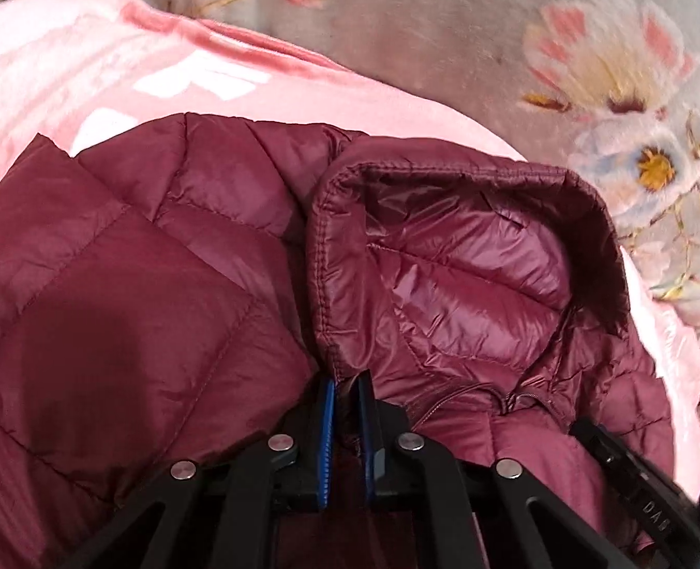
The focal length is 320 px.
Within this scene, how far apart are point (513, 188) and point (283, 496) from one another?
0.527ft

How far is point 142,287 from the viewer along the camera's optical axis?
99 millimetres

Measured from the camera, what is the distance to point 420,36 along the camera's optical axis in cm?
22.0

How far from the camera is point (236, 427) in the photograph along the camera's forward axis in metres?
0.088

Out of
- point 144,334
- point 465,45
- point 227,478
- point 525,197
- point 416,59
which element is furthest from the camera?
point 416,59

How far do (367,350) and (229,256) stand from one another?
67mm

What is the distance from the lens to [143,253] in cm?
10.7

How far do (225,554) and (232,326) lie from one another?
8.1cm

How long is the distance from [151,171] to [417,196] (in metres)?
0.125

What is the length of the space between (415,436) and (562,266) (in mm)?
178

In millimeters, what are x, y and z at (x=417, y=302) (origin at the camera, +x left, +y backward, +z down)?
(-32, -149, 8)

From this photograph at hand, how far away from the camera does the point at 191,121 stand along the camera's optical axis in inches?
5.47

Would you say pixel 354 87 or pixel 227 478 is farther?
pixel 354 87

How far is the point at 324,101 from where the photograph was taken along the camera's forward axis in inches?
9.05

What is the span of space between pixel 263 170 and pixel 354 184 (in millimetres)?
48

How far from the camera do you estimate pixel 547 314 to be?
18.5cm

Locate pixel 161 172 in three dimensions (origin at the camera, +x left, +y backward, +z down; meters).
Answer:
(0.086, -0.121, -0.053)

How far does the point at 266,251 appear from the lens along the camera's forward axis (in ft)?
0.428

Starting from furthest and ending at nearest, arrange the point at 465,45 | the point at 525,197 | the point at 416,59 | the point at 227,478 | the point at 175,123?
the point at 416,59 → the point at 465,45 → the point at 525,197 → the point at 175,123 → the point at 227,478

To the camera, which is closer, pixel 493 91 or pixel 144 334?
pixel 144 334

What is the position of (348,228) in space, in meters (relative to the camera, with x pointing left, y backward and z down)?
(0.001, -0.136, -0.024)

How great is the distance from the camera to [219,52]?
0.732 ft

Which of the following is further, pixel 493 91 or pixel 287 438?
pixel 493 91
